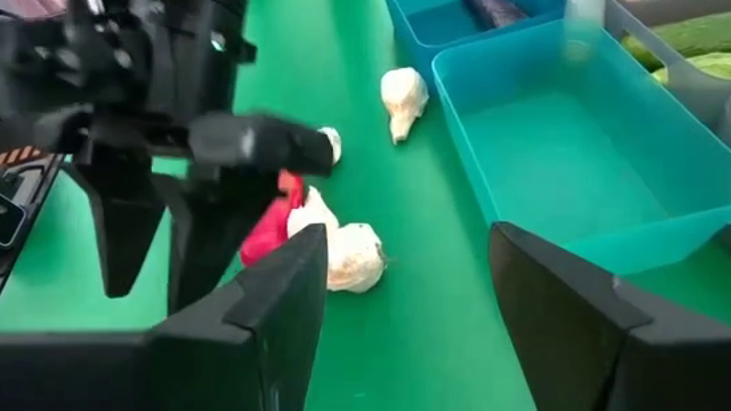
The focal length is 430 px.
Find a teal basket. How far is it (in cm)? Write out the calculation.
Position in the image: (597, 165)
Edge pixels: (462, 45), (685, 257)
Size in pixels = sqrt((685 - 462)^2 + (257 - 45)^2) = 308 px
True size: about 20.2 cm
Depth = focal length * true size / size in pixels = 430 * 20.2 / 308 = 28.2 cm
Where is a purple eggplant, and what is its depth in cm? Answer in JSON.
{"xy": [495, 12], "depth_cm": 41.6}
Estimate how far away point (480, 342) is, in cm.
25.2
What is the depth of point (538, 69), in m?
0.35
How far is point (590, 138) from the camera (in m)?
0.33
